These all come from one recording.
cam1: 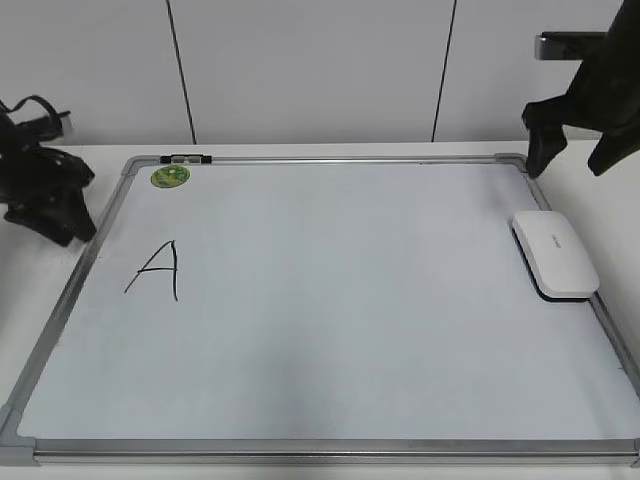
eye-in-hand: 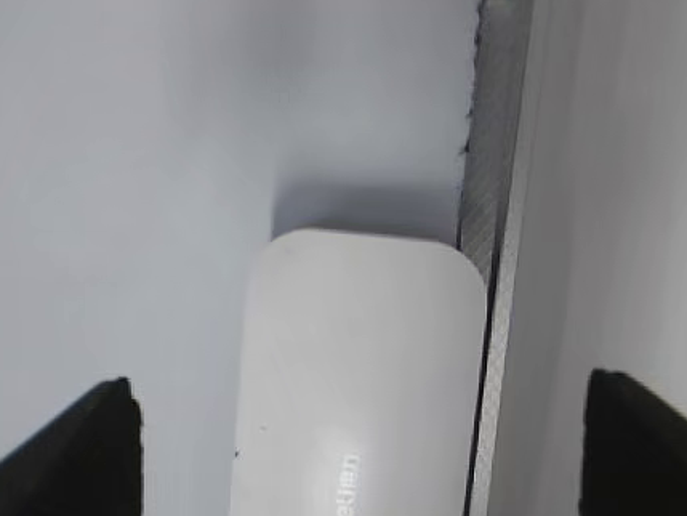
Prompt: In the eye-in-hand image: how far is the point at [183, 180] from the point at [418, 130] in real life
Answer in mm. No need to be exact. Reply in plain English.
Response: 69 mm

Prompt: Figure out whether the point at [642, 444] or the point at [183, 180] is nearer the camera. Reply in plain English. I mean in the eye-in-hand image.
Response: The point at [642, 444] is nearer the lens.

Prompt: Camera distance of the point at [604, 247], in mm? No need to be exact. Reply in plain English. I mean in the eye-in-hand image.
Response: Somewhere near 226 mm.

